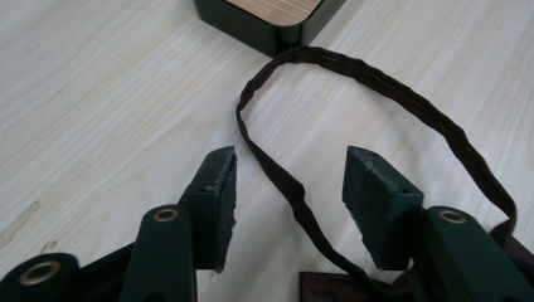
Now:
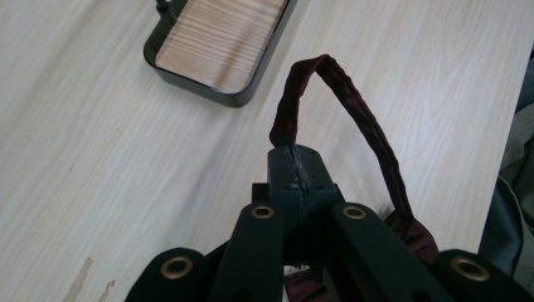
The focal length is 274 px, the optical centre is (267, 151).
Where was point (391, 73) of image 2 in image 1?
[490, 56]
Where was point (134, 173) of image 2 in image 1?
[132, 109]
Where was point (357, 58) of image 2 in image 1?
[444, 33]
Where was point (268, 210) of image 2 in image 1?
on the gripper
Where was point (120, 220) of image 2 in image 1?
[94, 162]
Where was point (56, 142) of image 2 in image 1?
[56, 60]
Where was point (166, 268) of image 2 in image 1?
on the gripper
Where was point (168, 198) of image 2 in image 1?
[164, 147]
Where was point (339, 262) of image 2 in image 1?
on the gripper
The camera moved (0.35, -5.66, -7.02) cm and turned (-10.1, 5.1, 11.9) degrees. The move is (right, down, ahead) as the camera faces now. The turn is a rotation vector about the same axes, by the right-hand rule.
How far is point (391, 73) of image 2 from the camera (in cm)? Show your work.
Same point in image 1: (490, 56)
Lens distortion: small
Without the rotation = (490, 56) rotated by (10.1, -5.1, -11.9) degrees = (441, -38)
Parallax in y = -38 − 73 = -111 px
Pixels from centre = -38 − 151 = -189 px
Depth = (focal length × move down − pixels from centre × move ahead) / parallax = (274 × (-5.66) − (-189) × (-7.02)) / (-111) = (-1550.84 − 1326.78) / (-111) = -2877.62 / (-111) = 25.9 cm
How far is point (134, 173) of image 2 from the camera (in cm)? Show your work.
Same point in image 1: (132, 109)
Lens distortion: small
Without the rotation = (132, 109) rotated by (10.1, -5.1, -11.9) degrees = (83, 89)
Parallax in y = 89 − 173 = -84 px
Pixels from centre = 89 − 151 = -62 px
Depth = (focal length × move down − pixels from centre × move ahead) / parallax = (274 × (-5.66) − (-62) × (-7.02)) / (-84) = (-1550.84 − 435.24) / (-84) = -1986.08 / (-84) = 23.6 cm
